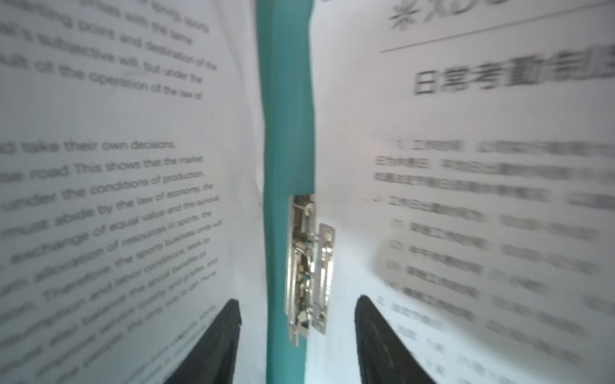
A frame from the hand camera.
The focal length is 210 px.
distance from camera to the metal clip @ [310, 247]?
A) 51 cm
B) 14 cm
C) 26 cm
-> B
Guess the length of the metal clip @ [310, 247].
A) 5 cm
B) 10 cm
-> B
